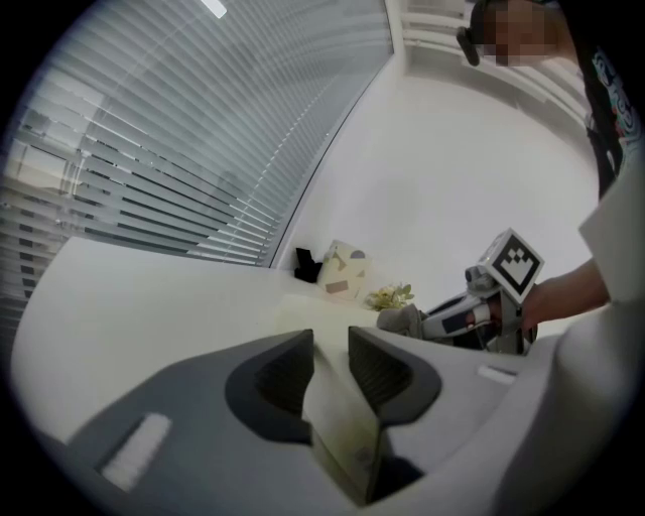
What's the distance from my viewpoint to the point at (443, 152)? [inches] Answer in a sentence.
The point at (443, 152) appears at a camera distance of 23.1 in.

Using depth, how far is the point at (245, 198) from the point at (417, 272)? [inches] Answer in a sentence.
Between the point at (245, 198) and the point at (417, 272), the distance is 27.2 in.

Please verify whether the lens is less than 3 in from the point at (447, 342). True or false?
false

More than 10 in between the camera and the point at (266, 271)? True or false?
true

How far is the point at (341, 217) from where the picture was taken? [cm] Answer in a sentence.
Measured from the camera, the point at (341, 217) is 76.1 cm away.

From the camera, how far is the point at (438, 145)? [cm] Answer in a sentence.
From the lens, the point at (438, 145) is about 60.0 cm away.

